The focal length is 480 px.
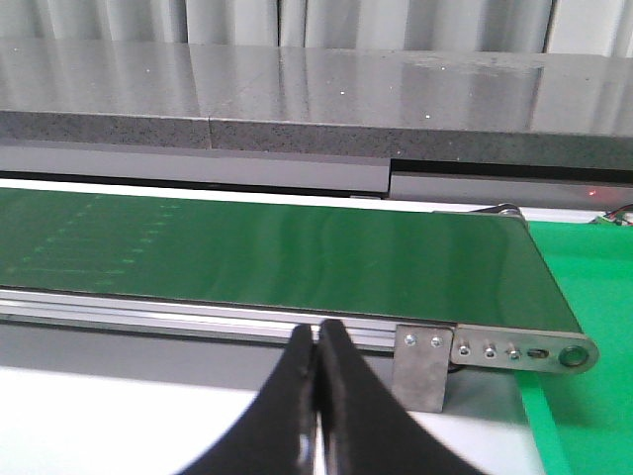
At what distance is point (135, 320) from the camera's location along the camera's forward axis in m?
0.320

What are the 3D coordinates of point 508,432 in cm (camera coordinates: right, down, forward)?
(11.6, 12.6, 30.0)

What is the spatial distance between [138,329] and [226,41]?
96.3cm

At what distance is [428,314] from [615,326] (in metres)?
0.193

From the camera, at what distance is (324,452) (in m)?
0.096

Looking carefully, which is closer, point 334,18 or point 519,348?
point 519,348

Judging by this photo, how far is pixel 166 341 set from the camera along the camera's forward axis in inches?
14.93

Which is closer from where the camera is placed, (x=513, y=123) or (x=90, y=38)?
(x=513, y=123)

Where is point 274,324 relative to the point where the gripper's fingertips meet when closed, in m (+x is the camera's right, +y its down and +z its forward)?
(-0.030, 0.029, 0.189)

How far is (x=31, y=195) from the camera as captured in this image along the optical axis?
17.67 inches

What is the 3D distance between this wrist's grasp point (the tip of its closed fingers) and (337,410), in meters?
0.039

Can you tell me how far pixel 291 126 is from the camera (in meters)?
0.580

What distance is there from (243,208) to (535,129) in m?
0.353

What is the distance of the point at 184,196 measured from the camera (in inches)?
24.20

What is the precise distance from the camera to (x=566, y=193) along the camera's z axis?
58.8 centimetres

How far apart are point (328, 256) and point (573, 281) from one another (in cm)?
24.3

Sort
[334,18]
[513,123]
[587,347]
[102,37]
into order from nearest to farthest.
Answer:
[587,347] < [513,123] < [334,18] < [102,37]

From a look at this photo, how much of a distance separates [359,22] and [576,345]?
94.6 cm

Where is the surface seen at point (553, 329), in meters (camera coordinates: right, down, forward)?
(0.135, 0.059, 0.282)

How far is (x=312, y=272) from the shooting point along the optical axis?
0.336m

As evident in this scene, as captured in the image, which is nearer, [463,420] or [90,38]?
[463,420]

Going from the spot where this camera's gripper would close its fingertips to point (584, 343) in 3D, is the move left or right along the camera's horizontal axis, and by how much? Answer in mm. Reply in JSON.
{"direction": "right", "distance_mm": 148}

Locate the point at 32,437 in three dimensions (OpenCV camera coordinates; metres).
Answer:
(-0.177, 0.129, 0.300)

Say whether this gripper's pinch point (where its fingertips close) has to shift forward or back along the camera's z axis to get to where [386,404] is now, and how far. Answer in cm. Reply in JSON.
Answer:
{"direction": "back", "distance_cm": 3.9}

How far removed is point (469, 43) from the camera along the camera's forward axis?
3.551 feet

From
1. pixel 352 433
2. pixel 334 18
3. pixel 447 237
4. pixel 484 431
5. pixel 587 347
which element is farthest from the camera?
pixel 334 18

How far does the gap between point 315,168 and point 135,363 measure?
1.102ft
